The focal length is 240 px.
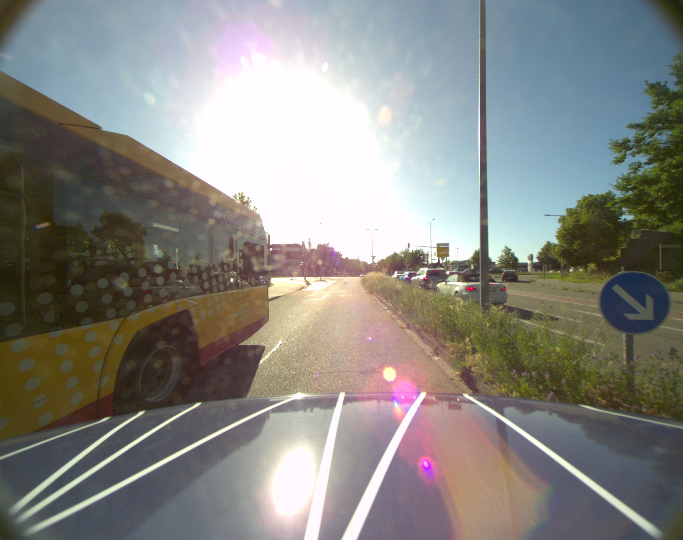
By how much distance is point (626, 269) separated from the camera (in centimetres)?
2192

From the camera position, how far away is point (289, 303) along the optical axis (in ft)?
43.5

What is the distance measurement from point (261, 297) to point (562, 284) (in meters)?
28.1

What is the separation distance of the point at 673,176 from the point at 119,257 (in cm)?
2424

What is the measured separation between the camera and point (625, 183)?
13975 millimetres

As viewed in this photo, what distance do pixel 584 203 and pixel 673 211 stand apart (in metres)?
33.3

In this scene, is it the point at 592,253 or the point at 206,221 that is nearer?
the point at 206,221

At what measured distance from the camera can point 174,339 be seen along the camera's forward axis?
10.1 ft

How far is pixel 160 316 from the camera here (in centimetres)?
270

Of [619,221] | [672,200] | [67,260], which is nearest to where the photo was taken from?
[67,260]

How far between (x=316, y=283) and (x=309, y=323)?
915 inches

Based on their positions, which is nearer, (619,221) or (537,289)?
(537,289)

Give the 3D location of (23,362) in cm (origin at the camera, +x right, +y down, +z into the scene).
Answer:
(-213, 60, 160)

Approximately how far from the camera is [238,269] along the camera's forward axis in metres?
4.57

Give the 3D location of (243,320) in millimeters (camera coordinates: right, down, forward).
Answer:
(-1950, 931, 4682)

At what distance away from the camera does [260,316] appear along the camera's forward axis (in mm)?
5468

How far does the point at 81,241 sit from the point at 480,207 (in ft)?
22.2

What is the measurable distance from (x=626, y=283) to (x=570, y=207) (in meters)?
24.6

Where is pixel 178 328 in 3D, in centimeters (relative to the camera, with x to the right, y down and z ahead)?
(-204, 69, 298)

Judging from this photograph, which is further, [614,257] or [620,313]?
[614,257]

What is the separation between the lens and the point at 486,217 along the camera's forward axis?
4140mm

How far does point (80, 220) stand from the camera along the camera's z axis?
3524mm

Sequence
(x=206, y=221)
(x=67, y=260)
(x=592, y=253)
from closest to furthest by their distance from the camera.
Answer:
(x=206, y=221) → (x=67, y=260) → (x=592, y=253)
